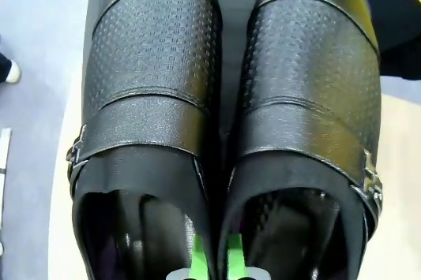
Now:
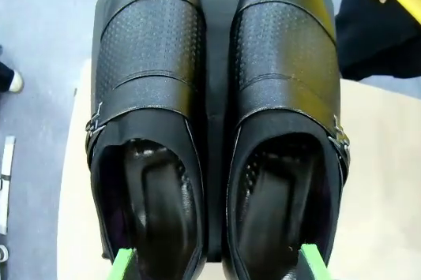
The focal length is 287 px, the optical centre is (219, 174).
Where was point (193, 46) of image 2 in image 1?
[206, 52]
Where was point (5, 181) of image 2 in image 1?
[0, 175]
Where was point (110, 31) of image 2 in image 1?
[103, 28]
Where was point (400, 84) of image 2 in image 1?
[408, 87]
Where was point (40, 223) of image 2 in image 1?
[35, 218]
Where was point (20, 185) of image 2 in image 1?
[15, 179]
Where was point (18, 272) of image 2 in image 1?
[12, 267]
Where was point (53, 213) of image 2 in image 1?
[48, 208]
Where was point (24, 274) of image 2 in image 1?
[19, 270]
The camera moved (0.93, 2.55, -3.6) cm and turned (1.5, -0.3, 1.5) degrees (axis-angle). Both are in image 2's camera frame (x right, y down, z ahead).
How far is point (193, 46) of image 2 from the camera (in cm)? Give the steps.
In image 1: (206, 52)
Lens distortion: too large to triangulate
Depth ≈ 17.2 cm
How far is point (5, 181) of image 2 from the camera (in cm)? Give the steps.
In image 1: (0, 175)
Lens distortion: too large to triangulate
Depth ≈ 119.8 cm
